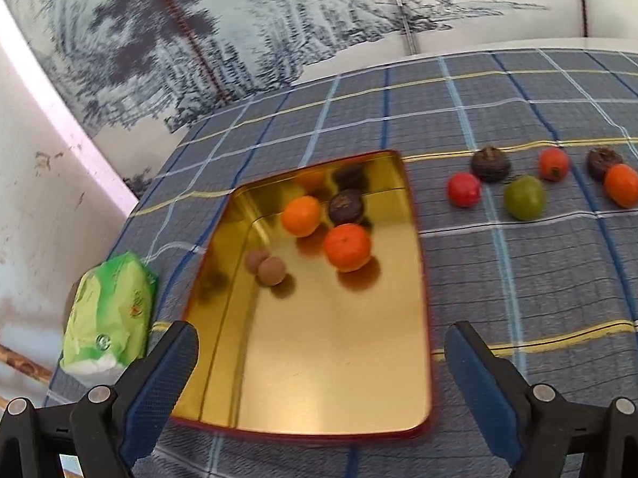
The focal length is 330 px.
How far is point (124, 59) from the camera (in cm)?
68.2
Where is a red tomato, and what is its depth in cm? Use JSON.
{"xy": [464, 187], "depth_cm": 26.3}
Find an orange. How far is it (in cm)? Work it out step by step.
Pixel: (345, 243)
Edges: (340, 224), (355, 270)
Apparent size = √((355 − 340)² + (270 − 224)²) = 48 px
Real size ≈ 3.9 cm
Distance = focal length × real size ÷ apparent size = 330 × 3.9 ÷ 48 = 26.8 cm
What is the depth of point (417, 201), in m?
0.305
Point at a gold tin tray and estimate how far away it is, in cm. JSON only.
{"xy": [324, 354], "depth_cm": 23.1}
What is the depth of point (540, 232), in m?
0.230
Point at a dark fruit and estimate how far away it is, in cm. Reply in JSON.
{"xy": [491, 165], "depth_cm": 27.2}
